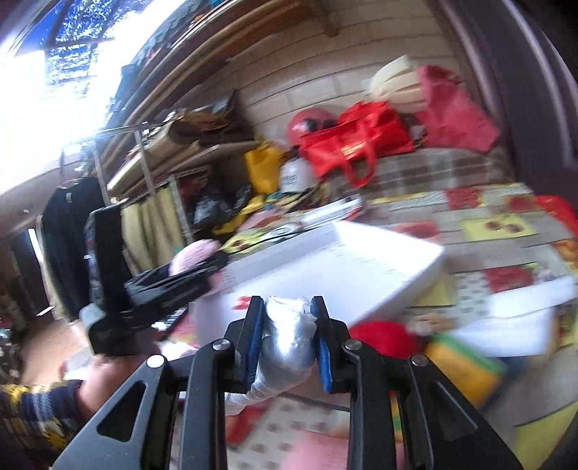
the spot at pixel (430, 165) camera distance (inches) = 23
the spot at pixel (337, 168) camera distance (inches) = 30
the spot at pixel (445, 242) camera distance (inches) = 12
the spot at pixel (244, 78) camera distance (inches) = 41
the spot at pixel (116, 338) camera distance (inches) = 5
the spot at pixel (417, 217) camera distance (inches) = 17
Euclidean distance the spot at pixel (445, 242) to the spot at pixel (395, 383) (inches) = 14
